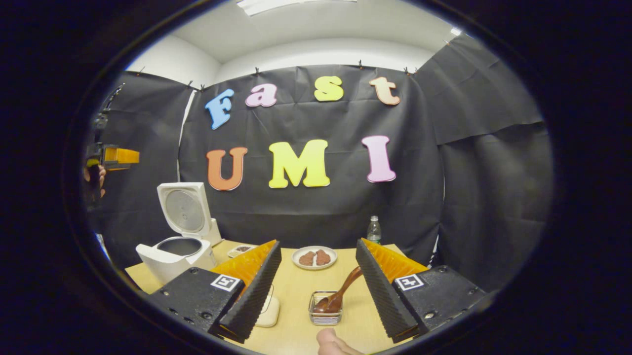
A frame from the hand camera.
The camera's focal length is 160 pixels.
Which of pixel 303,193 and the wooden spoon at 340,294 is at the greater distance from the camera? Pixel 303,193
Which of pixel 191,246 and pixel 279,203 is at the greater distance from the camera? Pixel 279,203
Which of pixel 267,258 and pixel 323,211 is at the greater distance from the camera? Pixel 323,211
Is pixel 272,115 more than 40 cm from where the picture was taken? Yes
